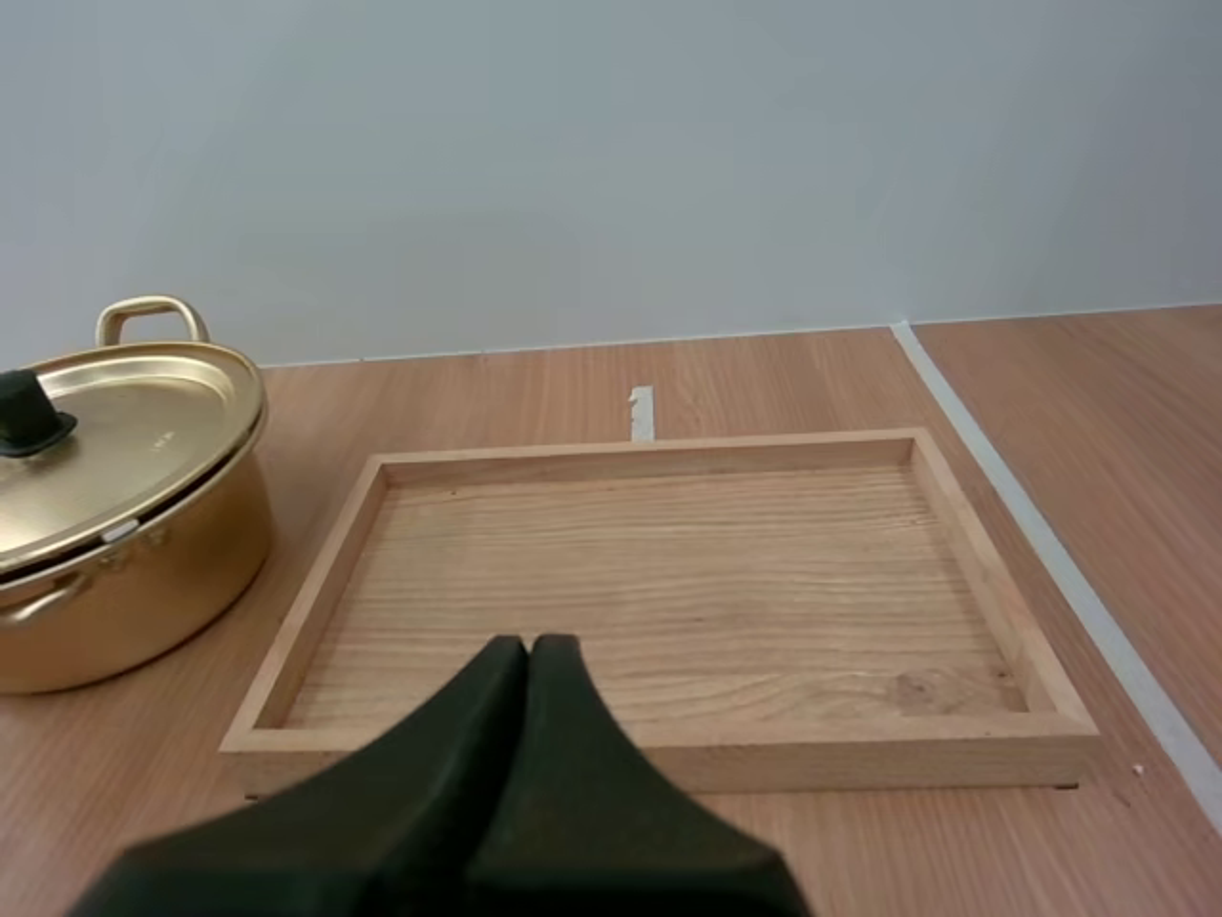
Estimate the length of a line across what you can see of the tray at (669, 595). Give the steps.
Physical size ≈ 25.9 cm
Edge pixels: (282, 623), (1027, 606)
Apparent size = √((1027 - 282)² + (623 - 606)²) = 745 px
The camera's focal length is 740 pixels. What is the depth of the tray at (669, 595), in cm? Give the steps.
Depth = focal length × physical size / apparent size = 740 × 25.9 / 745 = 25.7 cm
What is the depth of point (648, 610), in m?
0.279
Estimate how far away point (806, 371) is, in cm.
43.1
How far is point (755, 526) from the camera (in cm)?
31.2
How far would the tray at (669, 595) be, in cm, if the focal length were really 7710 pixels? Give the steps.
Depth = focal length × physical size / apparent size = 7710 × 25.9 / 745 = 268.0 cm
